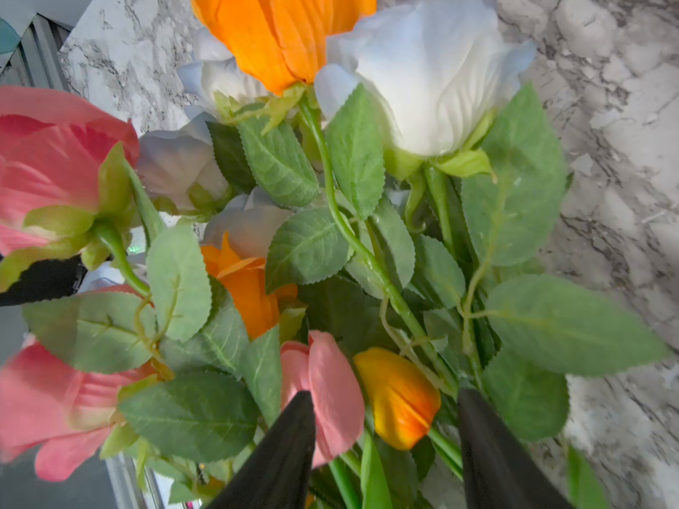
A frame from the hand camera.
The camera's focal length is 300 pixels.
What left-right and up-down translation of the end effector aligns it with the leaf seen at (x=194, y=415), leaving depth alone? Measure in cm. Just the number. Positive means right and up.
(-7.6, -2.5)

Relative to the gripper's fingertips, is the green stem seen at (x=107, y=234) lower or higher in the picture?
higher

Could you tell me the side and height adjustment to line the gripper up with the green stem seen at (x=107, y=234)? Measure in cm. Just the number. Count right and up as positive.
(-12.6, 2.9)

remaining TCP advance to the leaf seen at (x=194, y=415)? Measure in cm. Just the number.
1.5

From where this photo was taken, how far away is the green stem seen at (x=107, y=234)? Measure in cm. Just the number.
13.7

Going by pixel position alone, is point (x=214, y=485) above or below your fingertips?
below

